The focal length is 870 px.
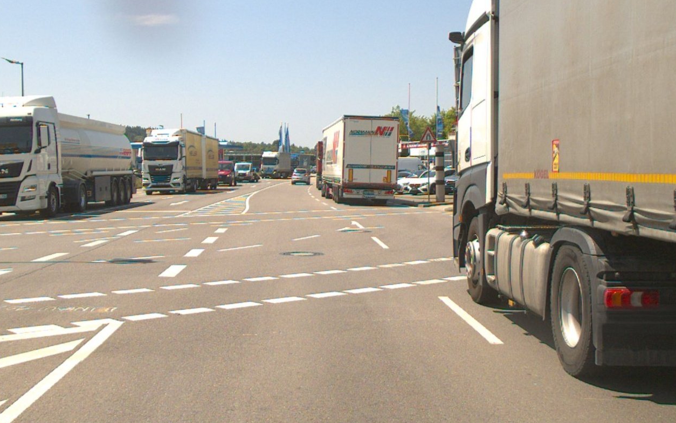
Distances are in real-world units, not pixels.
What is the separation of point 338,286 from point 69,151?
71.6 ft

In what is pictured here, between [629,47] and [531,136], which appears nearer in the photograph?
[629,47]

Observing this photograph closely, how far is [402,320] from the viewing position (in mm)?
8964

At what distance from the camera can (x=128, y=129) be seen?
1601 inches

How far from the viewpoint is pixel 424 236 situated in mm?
20263

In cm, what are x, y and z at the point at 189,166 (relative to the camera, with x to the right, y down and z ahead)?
(-979, -279, 5684)

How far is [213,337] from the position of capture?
7.95m

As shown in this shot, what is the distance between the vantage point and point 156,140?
54.5m

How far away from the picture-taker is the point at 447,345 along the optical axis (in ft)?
25.5

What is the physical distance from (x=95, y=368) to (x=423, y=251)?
417 inches

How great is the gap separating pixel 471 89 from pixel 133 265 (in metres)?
6.19

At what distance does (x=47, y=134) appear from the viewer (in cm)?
2730

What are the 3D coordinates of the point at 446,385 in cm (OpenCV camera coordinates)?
(77, 118, 633)

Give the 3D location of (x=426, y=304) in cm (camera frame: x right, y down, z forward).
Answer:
(102, 101, 1015)

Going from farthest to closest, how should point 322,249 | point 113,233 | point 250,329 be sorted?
point 113,233 → point 322,249 → point 250,329

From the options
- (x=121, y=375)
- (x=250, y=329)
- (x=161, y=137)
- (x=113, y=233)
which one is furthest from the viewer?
(x=161, y=137)

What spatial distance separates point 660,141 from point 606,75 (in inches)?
36.8

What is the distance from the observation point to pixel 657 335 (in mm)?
5710

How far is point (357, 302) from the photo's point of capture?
33.4ft

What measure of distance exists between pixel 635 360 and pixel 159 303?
5745mm

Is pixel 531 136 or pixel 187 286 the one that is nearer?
pixel 531 136

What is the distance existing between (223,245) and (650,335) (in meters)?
12.6

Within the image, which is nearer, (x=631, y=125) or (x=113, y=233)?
(x=631, y=125)
